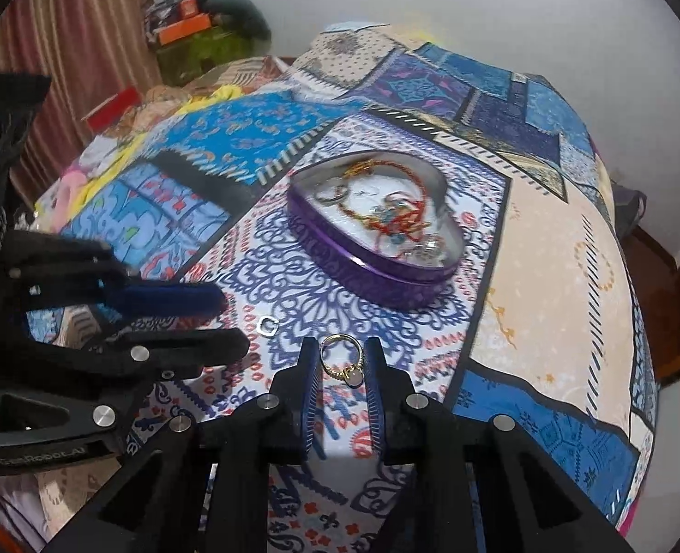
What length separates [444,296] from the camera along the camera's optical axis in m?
0.154

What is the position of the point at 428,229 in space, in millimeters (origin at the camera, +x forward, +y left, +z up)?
(145, -47, 25)

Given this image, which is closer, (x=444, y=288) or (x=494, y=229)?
(x=444, y=288)

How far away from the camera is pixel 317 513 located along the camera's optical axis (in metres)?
0.078

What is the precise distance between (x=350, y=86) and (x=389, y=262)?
486mm

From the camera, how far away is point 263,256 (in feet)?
0.522

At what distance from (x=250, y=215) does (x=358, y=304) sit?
0.104m

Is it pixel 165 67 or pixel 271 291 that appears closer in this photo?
pixel 271 291

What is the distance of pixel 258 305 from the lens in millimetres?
142

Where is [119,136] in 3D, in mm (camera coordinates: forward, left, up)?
(598, 672, 428)

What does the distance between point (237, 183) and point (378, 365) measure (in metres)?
0.176

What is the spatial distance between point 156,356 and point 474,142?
31.7cm

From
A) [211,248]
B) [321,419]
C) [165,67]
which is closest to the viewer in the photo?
[321,419]

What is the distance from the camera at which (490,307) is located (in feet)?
0.500

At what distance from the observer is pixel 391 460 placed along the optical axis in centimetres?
6.6

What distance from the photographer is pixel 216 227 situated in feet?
0.603

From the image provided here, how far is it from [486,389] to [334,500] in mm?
87

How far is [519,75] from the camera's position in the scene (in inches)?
19.49

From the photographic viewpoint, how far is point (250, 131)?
25.8cm

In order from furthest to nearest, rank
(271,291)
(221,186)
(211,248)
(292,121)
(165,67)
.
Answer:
1. (165,67)
2. (292,121)
3. (221,186)
4. (211,248)
5. (271,291)

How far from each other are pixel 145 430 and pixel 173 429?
59mm

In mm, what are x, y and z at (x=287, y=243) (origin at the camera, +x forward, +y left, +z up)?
(165, 31, 19)

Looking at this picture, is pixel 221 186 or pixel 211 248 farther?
pixel 221 186
